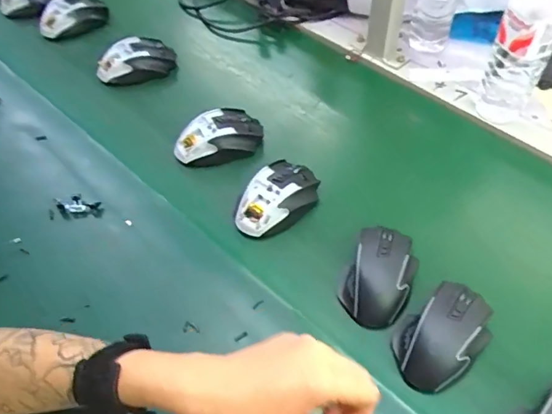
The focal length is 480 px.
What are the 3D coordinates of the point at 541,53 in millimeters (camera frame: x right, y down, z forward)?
(329, -190, 580)

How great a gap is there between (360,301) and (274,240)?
0.427 ft

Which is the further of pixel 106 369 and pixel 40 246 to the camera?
pixel 40 246

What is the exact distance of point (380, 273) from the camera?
1.564 ft

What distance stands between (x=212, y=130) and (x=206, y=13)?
355mm

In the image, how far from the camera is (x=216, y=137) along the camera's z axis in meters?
0.625

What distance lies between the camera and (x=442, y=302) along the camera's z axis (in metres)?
0.451

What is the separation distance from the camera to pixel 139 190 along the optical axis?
594 mm

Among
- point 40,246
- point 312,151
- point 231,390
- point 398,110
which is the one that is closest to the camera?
point 231,390

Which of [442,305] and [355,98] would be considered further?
[355,98]

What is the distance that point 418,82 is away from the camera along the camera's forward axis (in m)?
0.723

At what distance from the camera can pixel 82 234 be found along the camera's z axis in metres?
0.562

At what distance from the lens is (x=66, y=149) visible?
66.2 cm

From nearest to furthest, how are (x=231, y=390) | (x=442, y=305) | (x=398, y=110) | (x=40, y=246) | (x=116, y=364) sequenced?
(x=231, y=390)
(x=116, y=364)
(x=442, y=305)
(x=40, y=246)
(x=398, y=110)

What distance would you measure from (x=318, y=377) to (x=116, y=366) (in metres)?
0.144

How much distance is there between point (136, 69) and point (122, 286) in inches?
14.33

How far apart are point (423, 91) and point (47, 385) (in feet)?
2.015

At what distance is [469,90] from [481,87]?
0.133 feet

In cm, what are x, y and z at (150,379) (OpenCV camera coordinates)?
(-8.5, 11.7, 32.4)

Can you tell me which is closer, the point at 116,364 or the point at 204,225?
the point at 116,364

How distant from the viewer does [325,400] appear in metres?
0.302

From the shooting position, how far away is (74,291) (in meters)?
0.519

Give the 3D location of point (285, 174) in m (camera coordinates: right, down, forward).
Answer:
(0.012, -0.038, 0.573)
